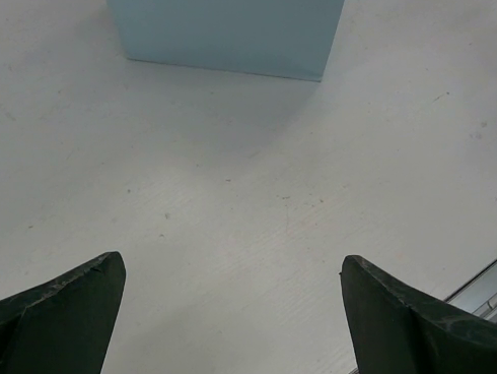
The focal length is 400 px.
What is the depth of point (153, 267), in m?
0.353
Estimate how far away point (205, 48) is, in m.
0.390
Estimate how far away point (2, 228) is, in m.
0.364
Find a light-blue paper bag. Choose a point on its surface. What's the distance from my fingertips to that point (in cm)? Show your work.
Where the fingertips would meet: pixel (230, 263), depth ≈ 14.9 cm
Light-blue paper bag: pixel (256, 21), depth ≈ 35.0 cm
Ahead = object depth - fingertip depth = 35.0 - 14.9 = 20.1 cm
Right of the fingertips ≈ 1.5 cm
Down from the fingertips ≈ -19.0 cm
Total distance = √(ahead² + right² + down²) = √(20.1² + 1.5² + (-19.0)²) = 27.7 cm
